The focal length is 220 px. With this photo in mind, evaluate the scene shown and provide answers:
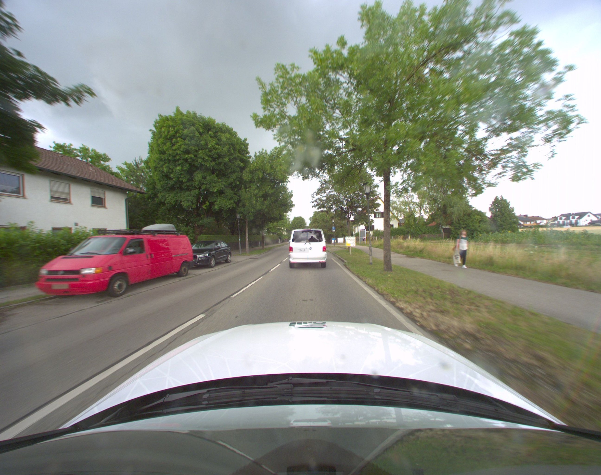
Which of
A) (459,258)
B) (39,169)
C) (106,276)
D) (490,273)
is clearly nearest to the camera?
(39,169)

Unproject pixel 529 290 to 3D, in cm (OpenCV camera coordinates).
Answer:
(602, 143, 601)

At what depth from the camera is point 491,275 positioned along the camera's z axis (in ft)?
27.2

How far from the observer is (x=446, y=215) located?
39906 millimetres

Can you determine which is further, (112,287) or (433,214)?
(433,214)

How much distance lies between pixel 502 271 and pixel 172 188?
22.9 m

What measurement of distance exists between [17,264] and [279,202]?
17.4 metres

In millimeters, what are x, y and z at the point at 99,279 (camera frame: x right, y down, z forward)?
(-5648, 1185, 6195)

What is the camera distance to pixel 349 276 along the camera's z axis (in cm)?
865

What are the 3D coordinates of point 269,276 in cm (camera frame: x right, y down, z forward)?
(-142, 159, 898)

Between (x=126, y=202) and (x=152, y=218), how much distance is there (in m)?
4.77

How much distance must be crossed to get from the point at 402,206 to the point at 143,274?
130ft

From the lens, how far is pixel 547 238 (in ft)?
76.8

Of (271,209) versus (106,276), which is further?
(271,209)

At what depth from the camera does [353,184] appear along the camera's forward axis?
40.0 ft

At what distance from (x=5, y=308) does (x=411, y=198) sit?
151 ft

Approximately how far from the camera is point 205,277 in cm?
971

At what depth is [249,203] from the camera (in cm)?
2072

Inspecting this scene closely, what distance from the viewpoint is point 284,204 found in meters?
23.4

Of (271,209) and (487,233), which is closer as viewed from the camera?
(271,209)

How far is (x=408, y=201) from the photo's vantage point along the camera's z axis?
3877 centimetres

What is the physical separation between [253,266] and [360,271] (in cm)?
635

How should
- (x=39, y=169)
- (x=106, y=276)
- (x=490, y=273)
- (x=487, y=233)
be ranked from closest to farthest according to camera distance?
(x=39, y=169)
(x=106, y=276)
(x=490, y=273)
(x=487, y=233)
